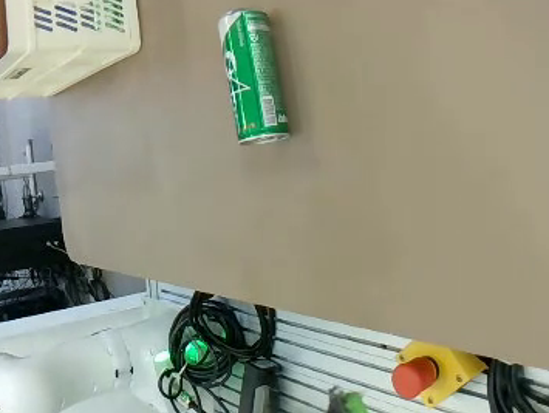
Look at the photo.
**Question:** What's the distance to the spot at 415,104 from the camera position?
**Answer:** Roughly 18.2 in from the viewpoint.

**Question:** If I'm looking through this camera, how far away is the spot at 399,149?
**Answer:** Somewhere near 19.0 in.

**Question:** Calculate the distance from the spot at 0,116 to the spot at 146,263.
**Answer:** About 165.7 in, straight-line.

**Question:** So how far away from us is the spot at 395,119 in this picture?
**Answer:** Estimated at 18.9 in.

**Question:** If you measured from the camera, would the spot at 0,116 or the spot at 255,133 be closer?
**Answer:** Pretty sure it's the spot at 255,133.

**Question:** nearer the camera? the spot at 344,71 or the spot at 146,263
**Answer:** Pretty sure it's the spot at 344,71.

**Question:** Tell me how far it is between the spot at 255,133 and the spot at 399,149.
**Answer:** 5.7 in or so.

